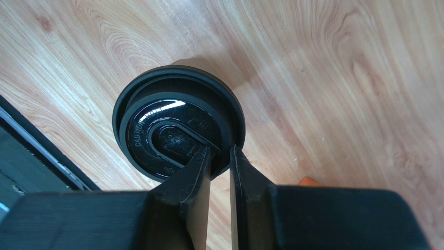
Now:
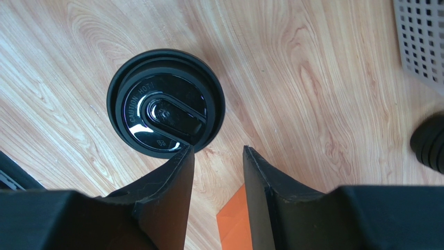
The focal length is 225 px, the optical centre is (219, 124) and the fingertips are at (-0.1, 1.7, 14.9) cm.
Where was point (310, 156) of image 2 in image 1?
[373, 168]
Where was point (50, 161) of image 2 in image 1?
[101, 166]
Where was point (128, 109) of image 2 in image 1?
[133, 134]
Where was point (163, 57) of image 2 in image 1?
[172, 76]
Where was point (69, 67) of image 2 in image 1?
[107, 82]
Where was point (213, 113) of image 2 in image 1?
[229, 139]
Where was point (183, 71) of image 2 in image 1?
[191, 95]
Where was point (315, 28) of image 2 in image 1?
[371, 11]
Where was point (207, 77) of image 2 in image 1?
[222, 97]
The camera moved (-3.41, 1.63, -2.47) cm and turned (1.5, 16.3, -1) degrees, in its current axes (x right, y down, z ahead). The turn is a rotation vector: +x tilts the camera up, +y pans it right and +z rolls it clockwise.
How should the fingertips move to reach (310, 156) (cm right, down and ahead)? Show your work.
Match in image 1: (373, 168)
Lens distortion: small
With the camera's turn undone = (373, 168) rotated by (-1.5, -16.3, 1) degrees = (292, 170)
Parallax in x = 292 - 310 = -18 px
Pixels from centre = 292 - 219 = 73 px
Depth = (focal length * move right - pixels from centre * move ahead) / parallax = (225 * (-3.41) - 73 * (-2.47)) / (-18) = (-767.25 - (-180.31)) / (-18) = -586.94 / (-18) = 32.6 cm
Right of the camera ≈ 13.4 cm
Down from the camera ≈ 4.7 cm
From the fingertips = (right, down, depth) - fingertips = (13.4, 4.7, 32.6) - (-0.1, 1.7, 14.9) = (13.5, 3.0, 17.7) cm
Between the fingers? no
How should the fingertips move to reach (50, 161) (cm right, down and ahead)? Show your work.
Match in image 1: (101, 166)
Lens distortion: small
With the camera's turn undone = (101, 166) rotated by (-1.5, -16.3, 1) degrees = (0, 179)
Parallax in x = 0 - 50 = -50 px
Pixels from centre = 0 - 219 = -219 px
Depth = (focal length * move right - pixels from centre * move ahead) / parallax = (225 * (-3.41) - (-219) * (-2.47)) / (-50) = (-767.25 - 540.93) / (-50) = -1308.18 / (-50) = 26.2 cm
Right of the camera ≈ -20.0 cm
Down from the camera ≈ 4.5 cm
From the fingertips = (right, down, depth) - fingertips = (-20.0, 4.5, 26.2) - (-0.1, 1.7, 14.9) = (-19.9, 2.8, 11.3) cm
Between the fingers? no
